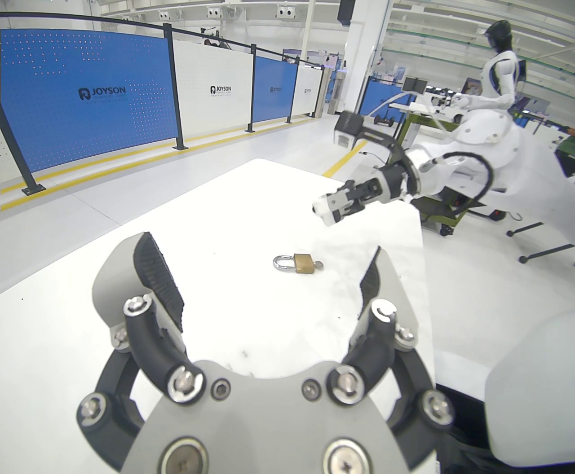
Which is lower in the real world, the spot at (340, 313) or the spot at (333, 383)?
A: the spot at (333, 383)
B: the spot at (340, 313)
B

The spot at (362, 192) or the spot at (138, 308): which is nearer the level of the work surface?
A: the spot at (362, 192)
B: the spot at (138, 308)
A

